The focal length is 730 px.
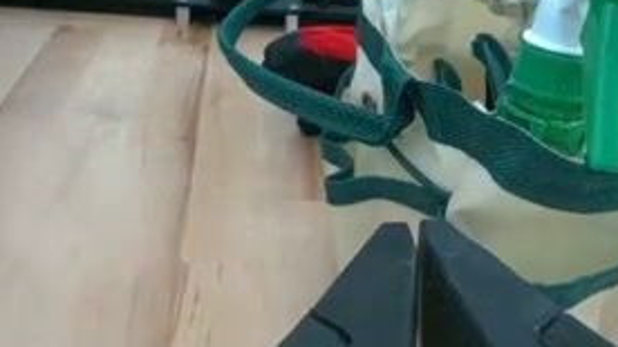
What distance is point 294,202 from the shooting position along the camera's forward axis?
0.442m

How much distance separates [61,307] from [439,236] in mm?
286

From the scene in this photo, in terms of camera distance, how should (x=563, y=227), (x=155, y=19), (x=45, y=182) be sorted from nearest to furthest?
(x=563, y=227) → (x=45, y=182) → (x=155, y=19)

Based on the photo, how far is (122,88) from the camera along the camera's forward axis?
1.849ft

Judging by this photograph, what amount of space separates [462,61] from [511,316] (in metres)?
0.336

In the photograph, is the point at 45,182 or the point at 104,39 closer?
the point at 45,182

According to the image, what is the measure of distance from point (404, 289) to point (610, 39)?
15.4 cm

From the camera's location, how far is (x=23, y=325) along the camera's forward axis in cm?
33.3

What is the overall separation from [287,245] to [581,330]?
0.337 metres

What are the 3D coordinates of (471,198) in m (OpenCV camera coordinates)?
(0.053, 0.008, 0.233)

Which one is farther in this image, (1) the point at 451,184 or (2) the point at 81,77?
(2) the point at 81,77

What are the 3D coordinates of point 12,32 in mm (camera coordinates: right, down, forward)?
(-261, -125, 648)

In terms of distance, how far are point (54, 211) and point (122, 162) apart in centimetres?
6.5

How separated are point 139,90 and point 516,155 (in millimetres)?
404

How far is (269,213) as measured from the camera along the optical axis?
430 millimetres

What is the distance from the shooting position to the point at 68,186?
0.435m

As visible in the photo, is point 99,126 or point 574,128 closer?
point 574,128

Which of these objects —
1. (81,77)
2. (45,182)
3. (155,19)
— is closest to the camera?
(45,182)

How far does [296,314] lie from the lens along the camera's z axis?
35.5 cm

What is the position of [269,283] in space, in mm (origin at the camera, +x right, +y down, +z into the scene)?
(-19, 55, 374)

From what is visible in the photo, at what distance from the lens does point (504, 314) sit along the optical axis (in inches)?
2.91

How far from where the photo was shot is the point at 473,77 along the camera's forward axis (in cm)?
39.6

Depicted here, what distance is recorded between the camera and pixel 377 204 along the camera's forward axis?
28.0cm
